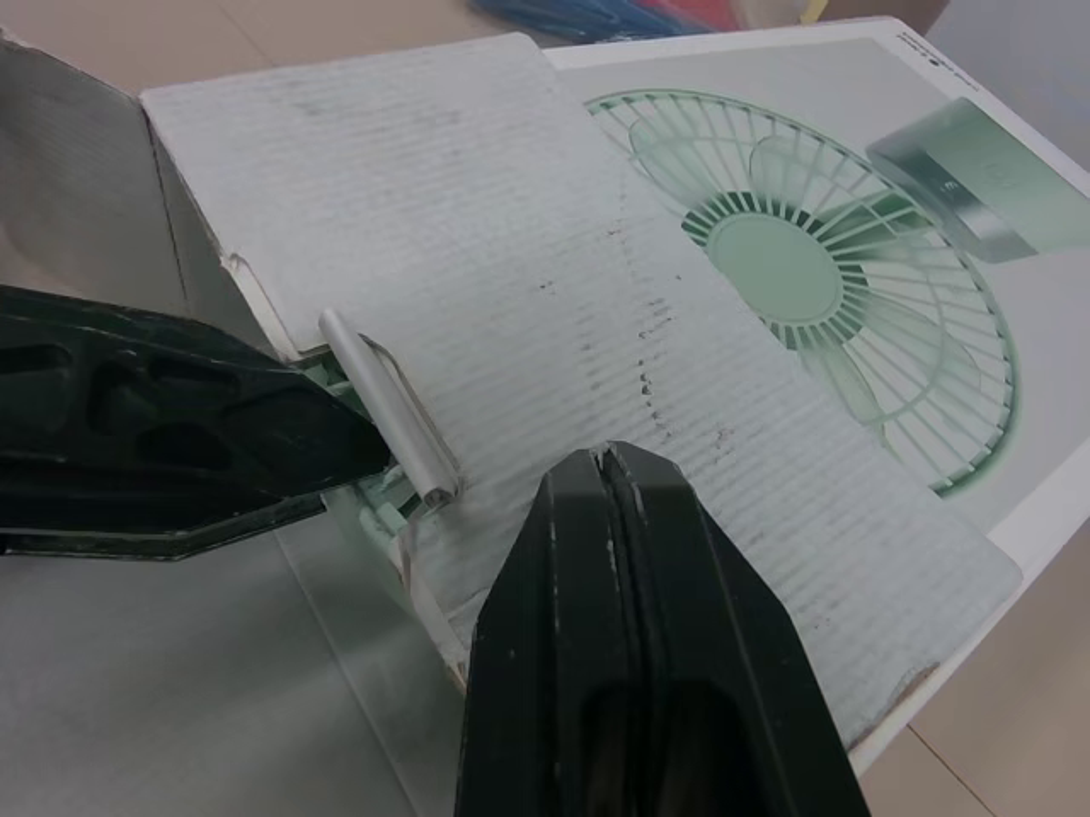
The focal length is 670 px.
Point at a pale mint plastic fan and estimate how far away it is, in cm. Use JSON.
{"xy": [860, 285], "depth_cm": 14.0}
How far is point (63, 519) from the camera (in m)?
0.071
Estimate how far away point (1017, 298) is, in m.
0.153
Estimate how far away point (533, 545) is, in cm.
8.1
